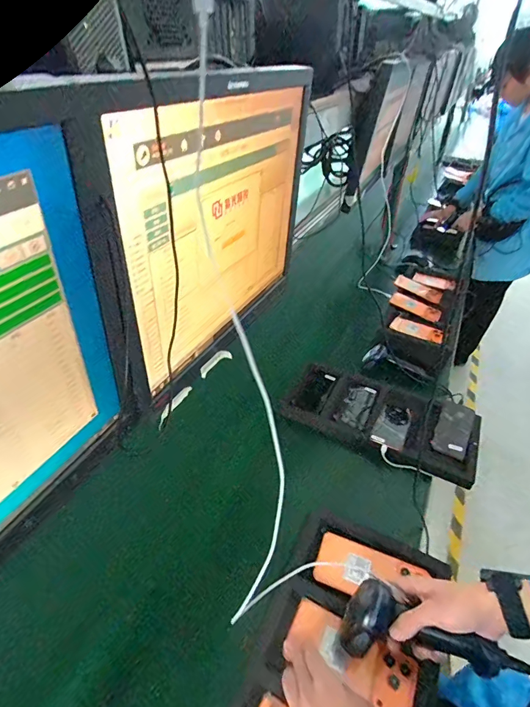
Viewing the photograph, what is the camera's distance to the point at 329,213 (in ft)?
3.509

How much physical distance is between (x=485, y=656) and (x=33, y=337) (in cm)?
56.0

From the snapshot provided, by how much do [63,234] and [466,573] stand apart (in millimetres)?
1718

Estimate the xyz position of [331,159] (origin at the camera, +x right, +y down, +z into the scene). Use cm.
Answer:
(16.2, -47.2, 93.1)

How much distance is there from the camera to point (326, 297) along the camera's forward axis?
1.245m

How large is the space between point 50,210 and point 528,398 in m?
2.380

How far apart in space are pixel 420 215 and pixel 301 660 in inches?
81.12

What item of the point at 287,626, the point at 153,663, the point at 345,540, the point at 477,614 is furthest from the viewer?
the point at 345,540

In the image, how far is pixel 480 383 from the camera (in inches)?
84.47

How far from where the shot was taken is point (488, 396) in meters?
2.122

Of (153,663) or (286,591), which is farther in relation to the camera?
(286,591)

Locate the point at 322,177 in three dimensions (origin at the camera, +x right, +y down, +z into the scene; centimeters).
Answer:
(14.6, -45.1, 98.0)

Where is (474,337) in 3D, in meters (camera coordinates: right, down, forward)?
(1.139, -0.088, 2.082)

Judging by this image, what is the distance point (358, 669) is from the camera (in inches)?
19.21

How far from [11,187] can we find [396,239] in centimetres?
190.3

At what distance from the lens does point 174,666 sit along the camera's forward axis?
1.530ft

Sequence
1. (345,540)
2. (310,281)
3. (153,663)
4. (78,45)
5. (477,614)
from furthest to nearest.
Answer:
(310,281) > (345,540) > (153,663) > (477,614) > (78,45)

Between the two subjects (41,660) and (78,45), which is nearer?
(78,45)

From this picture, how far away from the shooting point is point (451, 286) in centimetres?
138.0

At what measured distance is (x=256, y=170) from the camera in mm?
459

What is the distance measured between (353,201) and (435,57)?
70.0 centimetres

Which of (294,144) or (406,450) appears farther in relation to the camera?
(406,450)

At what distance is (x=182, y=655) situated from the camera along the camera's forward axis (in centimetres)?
47.5
